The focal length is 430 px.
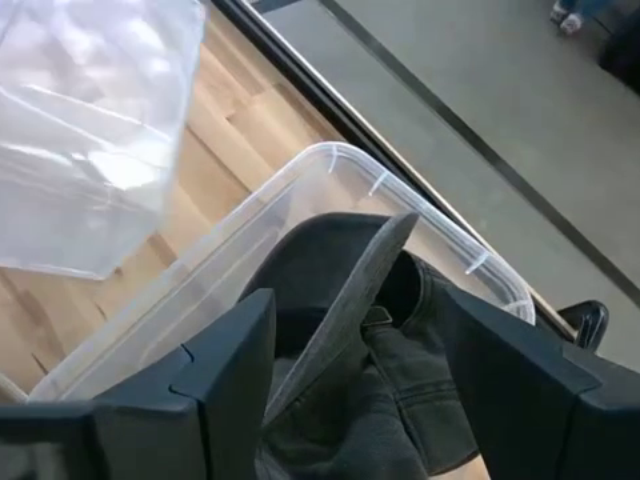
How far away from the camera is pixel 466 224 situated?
488 millimetres

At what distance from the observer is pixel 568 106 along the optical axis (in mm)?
2108

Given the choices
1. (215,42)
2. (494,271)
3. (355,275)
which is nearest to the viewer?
(355,275)

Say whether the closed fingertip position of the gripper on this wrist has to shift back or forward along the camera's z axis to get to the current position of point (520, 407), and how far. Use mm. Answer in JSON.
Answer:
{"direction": "back", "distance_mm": 38}

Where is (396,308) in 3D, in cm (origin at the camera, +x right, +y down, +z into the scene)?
(5.3, 4.8, 30.1)

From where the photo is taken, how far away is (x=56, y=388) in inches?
7.89

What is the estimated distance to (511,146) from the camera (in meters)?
1.89

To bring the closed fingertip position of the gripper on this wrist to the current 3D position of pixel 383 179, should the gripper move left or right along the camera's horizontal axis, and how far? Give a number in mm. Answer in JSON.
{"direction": "right", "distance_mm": 33}

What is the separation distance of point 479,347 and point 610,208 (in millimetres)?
2164

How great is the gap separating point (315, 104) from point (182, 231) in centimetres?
22.3

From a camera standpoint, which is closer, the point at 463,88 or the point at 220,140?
the point at 220,140

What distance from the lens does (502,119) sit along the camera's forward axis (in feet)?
6.42

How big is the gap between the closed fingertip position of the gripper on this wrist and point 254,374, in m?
0.04

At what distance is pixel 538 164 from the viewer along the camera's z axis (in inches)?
73.99

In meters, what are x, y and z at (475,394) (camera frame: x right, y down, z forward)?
(0.032, 0.031, 0.087)

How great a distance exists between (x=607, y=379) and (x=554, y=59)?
268.8 centimetres

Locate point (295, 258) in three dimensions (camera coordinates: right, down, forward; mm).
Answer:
(-17, 13, 308)

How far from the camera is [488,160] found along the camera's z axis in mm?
1819

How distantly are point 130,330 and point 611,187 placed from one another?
2.22 meters

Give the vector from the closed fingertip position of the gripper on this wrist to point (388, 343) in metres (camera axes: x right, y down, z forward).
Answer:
(0.030, 0.045, 0.159)

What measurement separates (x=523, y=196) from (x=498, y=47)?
0.93 m

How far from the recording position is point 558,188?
183.8cm

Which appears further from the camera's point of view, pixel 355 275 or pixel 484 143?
pixel 484 143

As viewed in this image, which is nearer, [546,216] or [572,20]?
[546,216]

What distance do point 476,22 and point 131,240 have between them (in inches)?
95.14

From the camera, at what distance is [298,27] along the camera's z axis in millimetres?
1953

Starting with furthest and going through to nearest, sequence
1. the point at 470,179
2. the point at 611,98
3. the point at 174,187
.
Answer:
the point at 611,98, the point at 470,179, the point at 174,187
